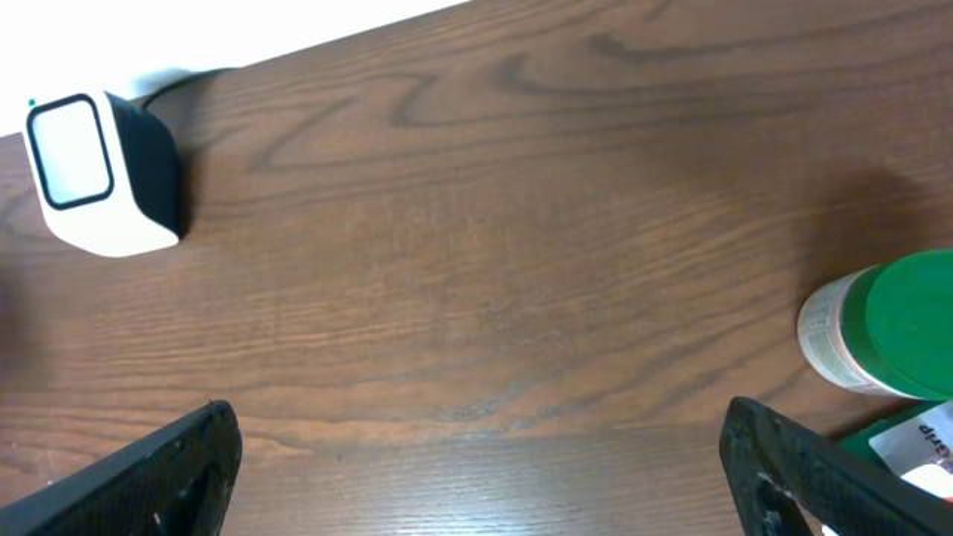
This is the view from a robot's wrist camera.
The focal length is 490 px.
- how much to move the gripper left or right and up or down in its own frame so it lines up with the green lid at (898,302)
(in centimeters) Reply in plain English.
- Move the gripper 19.3 cm to the right and 3.4 cm down.
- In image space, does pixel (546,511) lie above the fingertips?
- No.
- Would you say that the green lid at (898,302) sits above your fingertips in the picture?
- Yes.
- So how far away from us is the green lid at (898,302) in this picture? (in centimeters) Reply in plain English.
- 21.7 cm, roughly.
